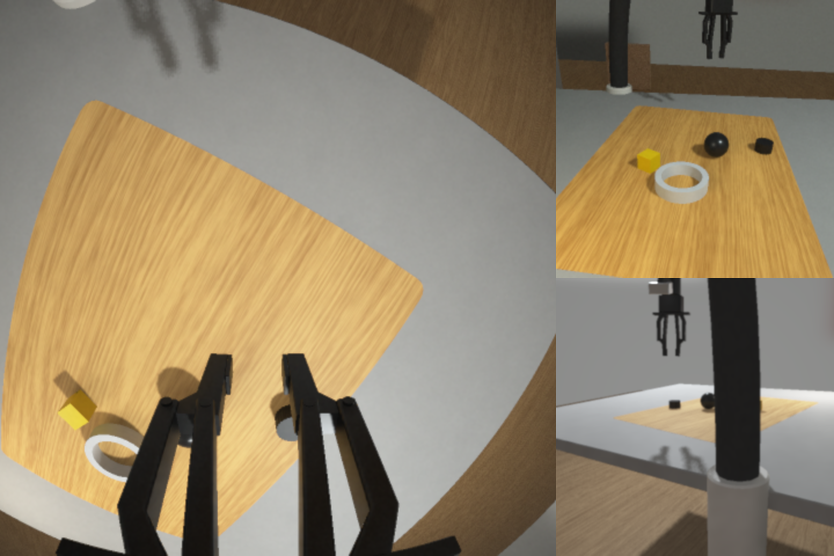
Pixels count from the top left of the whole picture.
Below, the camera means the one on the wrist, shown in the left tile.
When the block and the cap are compared by distance to the fingertips, the closer is the cap.
The roll of tape lies ahead of the gripper tips, along the gripper axis, by 14.7 cm.
To point right at the roll of tape, the image-frame shift for the gripper is down.
From the hand's current position, the roll of tape is to the left.
